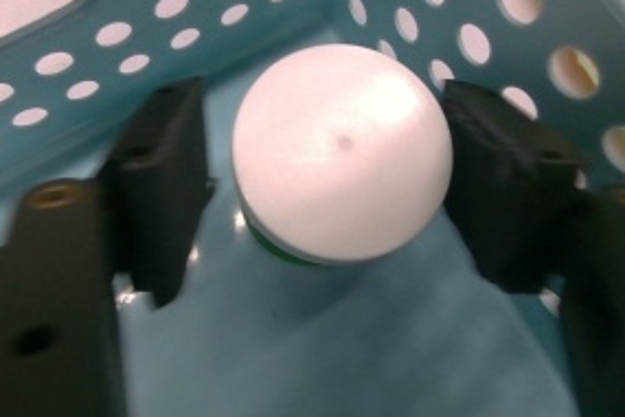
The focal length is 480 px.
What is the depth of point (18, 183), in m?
0.14
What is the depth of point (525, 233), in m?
0.07
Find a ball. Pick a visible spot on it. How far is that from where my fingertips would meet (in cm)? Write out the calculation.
Where the fingertips would meet: at (310, 139), depth ≈ 10.8 cm
Ball: at (341, 154), depth ≈ 8.0 cm
Forward = object depth − fingertip depth = 8.0 − 10.8 = -2.8 cm
Right of the fingertips ≈ 0.4 cm
Down from the fingertips ≈ 0.4 cm
Distance = √(forward² + right² + down²) = √((-2.8)² + 0.4² + 0.4²) = 2.9 cm
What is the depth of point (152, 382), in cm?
12.6
